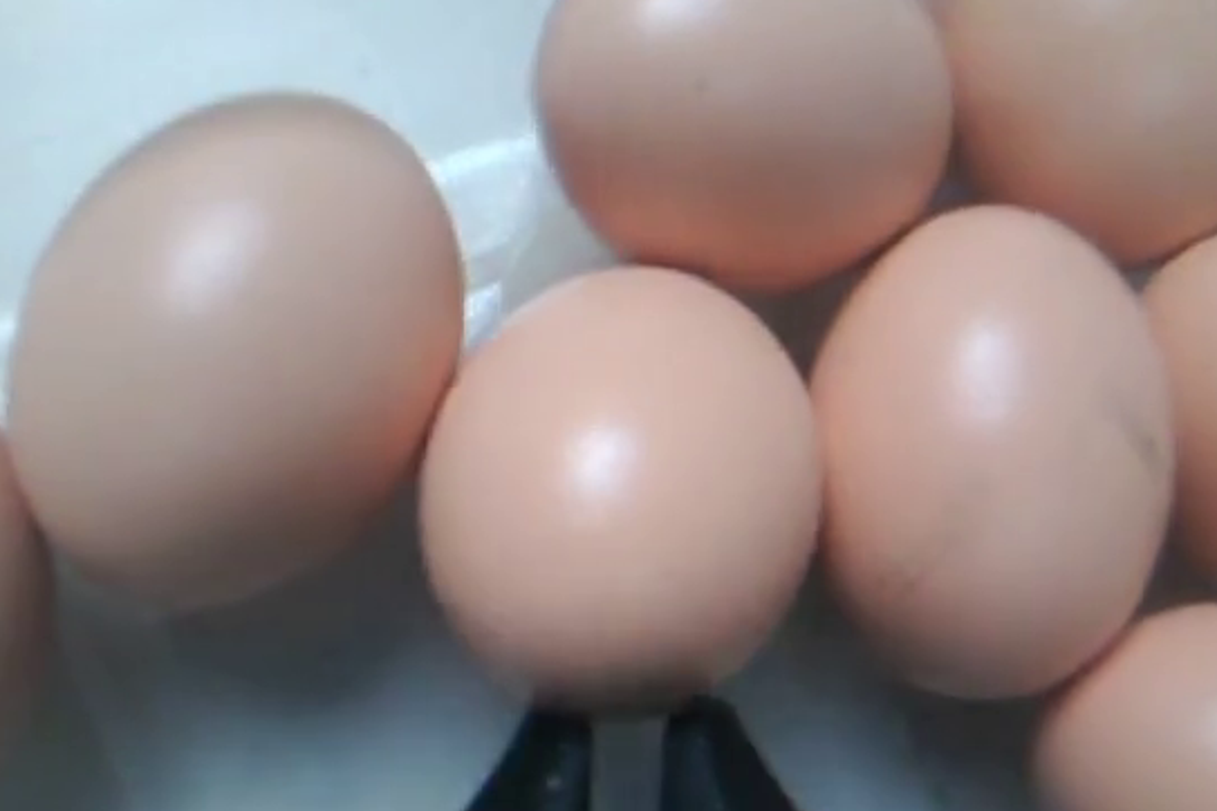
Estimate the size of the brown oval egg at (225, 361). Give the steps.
True size ≈ 5.3 cm
Edges: (127, 590), (337, 104)
Size in pixels = √((337 − 127)² + (590 − 104)²) = 529 px
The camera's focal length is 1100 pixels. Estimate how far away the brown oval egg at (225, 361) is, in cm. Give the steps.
Distance from the camera = focal length × true size / size in pixels = 1100 × 5.3 / 529 = 11.0 cm
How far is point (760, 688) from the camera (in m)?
0.15
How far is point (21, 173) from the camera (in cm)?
14.5
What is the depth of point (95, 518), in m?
0.10
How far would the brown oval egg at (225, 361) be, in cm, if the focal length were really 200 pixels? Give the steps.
Distance from the camera = focal length × true size / size in pixels = 200 × 5.3 / 529 = 2.0 cm
